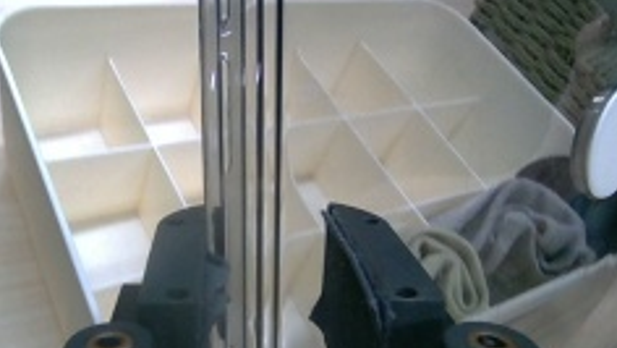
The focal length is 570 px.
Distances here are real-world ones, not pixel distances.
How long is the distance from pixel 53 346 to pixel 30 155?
0.083 m

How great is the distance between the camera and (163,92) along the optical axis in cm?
31.4

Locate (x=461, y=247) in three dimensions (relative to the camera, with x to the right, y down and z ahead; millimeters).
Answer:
(60, 30, 240)

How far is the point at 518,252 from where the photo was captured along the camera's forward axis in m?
0.271

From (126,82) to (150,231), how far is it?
8.3 cm

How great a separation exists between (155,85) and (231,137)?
0.790ft

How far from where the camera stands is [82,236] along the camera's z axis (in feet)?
0.847

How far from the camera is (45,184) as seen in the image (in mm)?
183

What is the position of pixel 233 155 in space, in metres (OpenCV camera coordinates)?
(-0.011, -0.003, 0.082)

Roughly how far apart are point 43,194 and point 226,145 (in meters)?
0.137

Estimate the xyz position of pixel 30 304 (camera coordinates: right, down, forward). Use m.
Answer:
(-0.121, 0.057, 0.228)

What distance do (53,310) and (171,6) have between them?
156 mm

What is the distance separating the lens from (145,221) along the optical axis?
0.274 m

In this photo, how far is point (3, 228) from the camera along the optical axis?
0.809 feet

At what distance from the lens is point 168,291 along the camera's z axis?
0.248 feet

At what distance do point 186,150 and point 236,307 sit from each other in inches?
7.50

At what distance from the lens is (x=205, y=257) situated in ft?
0.277

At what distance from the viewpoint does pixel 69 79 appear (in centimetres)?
27.2
